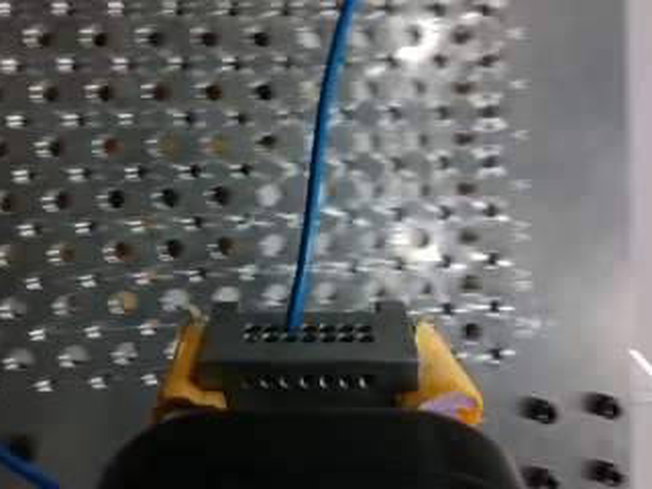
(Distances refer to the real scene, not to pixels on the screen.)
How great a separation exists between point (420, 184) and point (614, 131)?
0.280ft

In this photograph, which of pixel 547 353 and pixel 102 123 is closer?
pixel 102 123

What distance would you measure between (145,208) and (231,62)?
2.56 inches

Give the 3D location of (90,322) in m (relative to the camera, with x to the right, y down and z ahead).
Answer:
(-0.090, 0.030, 0.232)

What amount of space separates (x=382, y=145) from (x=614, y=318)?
4.90 inches

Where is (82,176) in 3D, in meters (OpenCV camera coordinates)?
(-0.092, -0.026, 0.229)

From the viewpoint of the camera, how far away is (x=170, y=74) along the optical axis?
23.2 centimetres

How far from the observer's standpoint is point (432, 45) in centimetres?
24.8

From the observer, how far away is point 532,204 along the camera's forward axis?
10.19 inches

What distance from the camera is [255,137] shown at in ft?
0.782

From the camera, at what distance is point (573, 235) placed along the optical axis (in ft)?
0.861

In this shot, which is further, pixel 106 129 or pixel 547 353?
pixel 547 353

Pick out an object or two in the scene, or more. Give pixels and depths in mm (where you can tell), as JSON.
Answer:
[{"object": "blue cable", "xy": [312, 184]}, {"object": "perforated table", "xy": [17, 204], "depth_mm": 225}, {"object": "black connector", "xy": [308, 347]}]

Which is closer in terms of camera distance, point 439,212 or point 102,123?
point 102,123

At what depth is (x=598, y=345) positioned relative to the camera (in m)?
0.267

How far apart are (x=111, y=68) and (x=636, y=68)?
218 mm

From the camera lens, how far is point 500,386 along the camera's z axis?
0.261 meters

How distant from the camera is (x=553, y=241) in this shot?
261 millimetres
